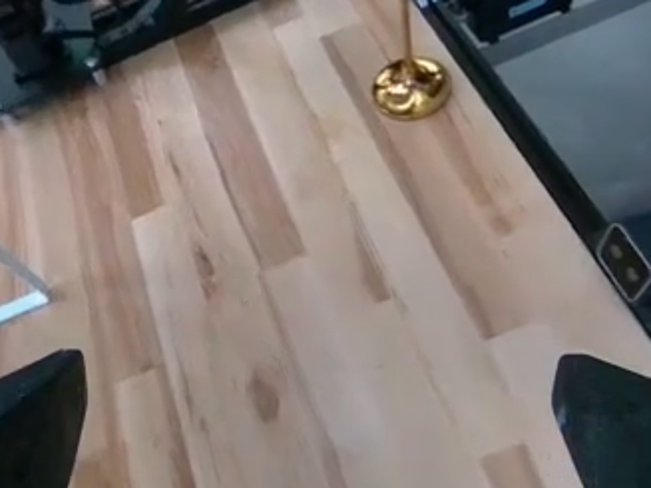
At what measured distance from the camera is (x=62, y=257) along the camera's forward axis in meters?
0.556

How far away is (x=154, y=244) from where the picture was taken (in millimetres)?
545

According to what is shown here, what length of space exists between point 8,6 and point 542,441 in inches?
22.69

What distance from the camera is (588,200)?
49.1 centimetres

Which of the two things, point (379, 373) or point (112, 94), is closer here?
point (379, 373)

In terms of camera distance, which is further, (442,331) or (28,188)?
(28,188)

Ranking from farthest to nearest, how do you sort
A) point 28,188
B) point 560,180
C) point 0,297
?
point 28,188
point 0,297
point 560,180

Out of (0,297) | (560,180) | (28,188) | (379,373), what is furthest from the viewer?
(28,188)

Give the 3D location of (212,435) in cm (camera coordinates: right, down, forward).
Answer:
(-8.2, 13.7, 45.0)

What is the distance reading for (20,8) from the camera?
59.6cm

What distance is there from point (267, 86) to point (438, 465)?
37.4 centimetres

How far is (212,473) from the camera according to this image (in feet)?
1.429

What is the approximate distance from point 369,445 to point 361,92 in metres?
0.311

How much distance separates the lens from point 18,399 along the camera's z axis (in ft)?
0.266

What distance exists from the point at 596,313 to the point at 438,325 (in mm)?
103

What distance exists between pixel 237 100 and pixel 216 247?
160 millimetres

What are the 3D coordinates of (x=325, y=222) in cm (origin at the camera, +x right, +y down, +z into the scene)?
(-0.1, -1.7, 52.4)

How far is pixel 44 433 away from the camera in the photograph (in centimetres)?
8.6

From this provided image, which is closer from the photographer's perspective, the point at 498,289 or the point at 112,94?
the point at 498,289

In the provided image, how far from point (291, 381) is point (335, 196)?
0.160 m

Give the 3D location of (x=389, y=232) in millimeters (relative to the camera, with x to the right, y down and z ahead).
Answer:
(48, -9, 509)

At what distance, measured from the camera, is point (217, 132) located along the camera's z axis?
59.6 centimetres

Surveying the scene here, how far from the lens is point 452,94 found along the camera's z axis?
0.566m
